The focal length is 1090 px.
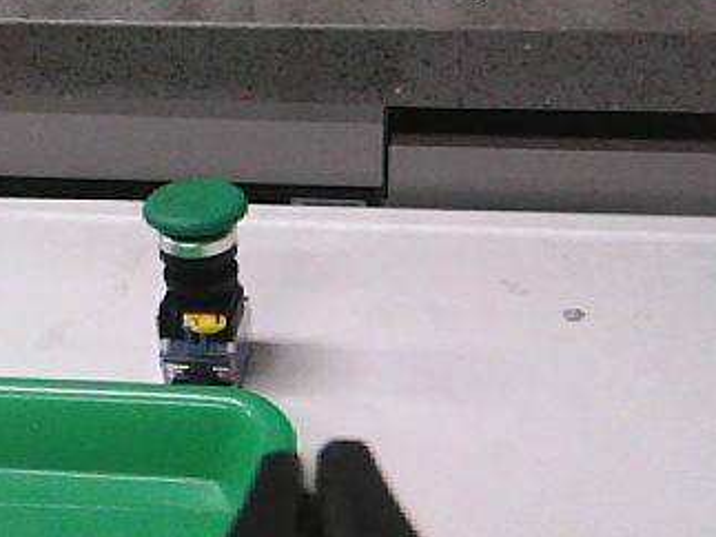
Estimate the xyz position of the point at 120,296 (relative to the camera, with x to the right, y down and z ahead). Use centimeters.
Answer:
(-10.6, 1.2, 48.1)

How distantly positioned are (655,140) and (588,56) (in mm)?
65

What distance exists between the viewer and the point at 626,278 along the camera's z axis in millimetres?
492

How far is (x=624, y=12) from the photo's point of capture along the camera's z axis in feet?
1.67

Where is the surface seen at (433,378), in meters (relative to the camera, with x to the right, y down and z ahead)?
(0.029, 0.043, 0.430)

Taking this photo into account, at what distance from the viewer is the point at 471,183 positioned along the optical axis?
21.68 inches

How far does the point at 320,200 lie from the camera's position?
0.56 meters

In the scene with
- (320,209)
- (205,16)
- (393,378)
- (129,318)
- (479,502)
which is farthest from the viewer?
(320,209)

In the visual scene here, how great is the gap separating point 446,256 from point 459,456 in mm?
139

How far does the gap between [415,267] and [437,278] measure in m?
0.01

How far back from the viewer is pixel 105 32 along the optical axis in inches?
19.95

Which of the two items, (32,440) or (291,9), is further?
(291,9)

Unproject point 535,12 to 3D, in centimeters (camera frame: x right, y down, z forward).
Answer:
(8.3, -12.0, 51.2)

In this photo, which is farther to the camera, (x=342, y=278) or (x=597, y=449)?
(x=342, y=278)

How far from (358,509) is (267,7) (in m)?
0.45

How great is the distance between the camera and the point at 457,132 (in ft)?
1.79

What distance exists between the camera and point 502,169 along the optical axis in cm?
54.6

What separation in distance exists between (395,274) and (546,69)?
115mm

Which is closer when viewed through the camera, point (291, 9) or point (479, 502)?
point (479, 502)

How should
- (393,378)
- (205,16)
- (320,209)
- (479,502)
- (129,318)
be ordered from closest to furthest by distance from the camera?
(479,502), (393,378), (129,318), (205,16), (320,209)

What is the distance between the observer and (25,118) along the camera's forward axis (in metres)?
0.55

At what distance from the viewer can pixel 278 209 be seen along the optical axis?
54.9cm

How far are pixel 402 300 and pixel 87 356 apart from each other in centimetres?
13.6
